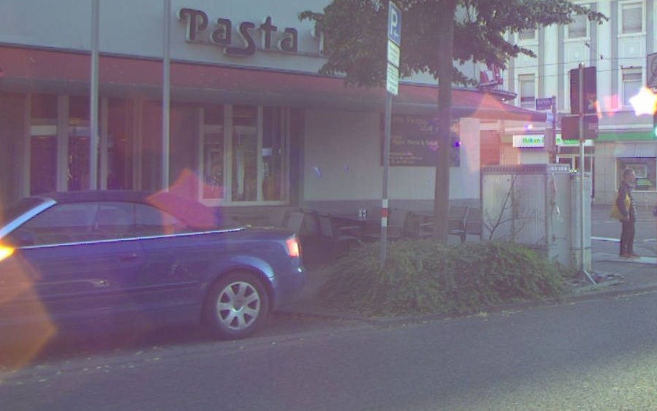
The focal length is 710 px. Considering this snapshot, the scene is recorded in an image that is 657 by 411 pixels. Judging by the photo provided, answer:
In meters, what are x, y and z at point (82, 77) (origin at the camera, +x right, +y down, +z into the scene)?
(-2.91, -1.47, 8.64)

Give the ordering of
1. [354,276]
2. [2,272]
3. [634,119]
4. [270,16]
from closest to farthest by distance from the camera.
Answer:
1. [2,272]
2. [354,276]
3. [270,16]
4. [634,119]

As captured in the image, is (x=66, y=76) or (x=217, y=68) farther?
(x=217, y=68)

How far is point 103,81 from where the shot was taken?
8802 mm

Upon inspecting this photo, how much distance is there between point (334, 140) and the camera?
12777mm

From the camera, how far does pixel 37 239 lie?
6045 mm

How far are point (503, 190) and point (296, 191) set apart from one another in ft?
11.8

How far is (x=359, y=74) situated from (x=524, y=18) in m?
2.60

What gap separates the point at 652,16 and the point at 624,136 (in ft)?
20.3

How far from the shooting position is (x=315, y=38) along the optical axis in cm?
1252

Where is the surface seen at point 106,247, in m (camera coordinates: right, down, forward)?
(-1.87, 0.34, 6.26)

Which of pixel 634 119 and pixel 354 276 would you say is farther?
pixel 634 119

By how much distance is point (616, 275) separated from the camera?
10212mm

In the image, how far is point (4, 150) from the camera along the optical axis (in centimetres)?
1002

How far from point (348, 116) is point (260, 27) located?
2.27 metres

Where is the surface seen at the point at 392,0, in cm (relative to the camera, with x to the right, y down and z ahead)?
(91, -276, 982)

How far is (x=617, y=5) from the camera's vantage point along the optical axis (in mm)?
36503

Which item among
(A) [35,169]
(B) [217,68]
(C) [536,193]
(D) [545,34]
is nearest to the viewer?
(C) [536,193]

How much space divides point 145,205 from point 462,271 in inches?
145

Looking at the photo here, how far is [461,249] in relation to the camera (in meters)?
8.70

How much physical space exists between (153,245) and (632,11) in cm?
3604

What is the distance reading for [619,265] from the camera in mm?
11168

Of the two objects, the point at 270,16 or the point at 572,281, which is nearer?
the point at 572,281
